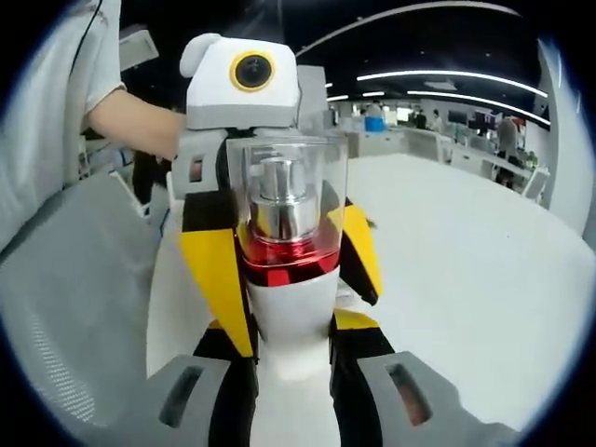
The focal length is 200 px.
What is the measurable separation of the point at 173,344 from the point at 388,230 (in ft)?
1.139

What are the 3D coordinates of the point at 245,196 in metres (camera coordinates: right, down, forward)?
(-0.017, -0.010, 0.067)

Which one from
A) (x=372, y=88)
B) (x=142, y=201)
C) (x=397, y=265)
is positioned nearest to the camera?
(x=397, y=265)

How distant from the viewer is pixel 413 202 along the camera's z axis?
0.397m

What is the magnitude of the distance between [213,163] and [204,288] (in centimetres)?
7.5

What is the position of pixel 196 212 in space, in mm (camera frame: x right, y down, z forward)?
(-47, -6, 87)

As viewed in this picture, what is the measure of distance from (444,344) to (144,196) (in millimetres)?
1744

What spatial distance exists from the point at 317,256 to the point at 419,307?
177 mm

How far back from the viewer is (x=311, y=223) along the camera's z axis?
0.070 m

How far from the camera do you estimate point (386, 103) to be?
4.295 m

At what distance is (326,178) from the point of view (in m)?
0.069

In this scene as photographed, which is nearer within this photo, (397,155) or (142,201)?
(397,155)

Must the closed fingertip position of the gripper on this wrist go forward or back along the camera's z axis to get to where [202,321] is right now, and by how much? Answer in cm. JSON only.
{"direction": "forward", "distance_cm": 5.3}

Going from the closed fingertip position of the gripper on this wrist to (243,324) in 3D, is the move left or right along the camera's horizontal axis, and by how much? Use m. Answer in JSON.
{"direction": "left", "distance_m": 0.032}

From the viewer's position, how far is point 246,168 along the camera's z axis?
0.063m

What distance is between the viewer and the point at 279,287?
0.070 metres

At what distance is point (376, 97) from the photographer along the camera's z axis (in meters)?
4.341

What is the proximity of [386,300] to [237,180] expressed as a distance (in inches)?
7.73

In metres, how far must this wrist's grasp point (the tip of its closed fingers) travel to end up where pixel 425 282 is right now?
0.165

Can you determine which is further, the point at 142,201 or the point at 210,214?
the point at 142,201

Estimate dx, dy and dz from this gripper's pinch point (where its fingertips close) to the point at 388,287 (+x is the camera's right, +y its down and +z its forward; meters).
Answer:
(0.098, 0.017, 0.076)

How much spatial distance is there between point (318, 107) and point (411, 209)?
478.4 cm

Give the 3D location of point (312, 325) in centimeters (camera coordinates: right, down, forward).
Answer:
(0.8, 4.6, 8.1)

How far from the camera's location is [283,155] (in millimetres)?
61

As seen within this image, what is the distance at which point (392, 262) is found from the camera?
24.0cm

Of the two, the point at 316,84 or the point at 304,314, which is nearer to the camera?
the point at 304,314

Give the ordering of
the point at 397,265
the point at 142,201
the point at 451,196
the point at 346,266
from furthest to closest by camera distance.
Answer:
the point at 142,201
the point at 451,196
the point at 397,265
the point at 346,266
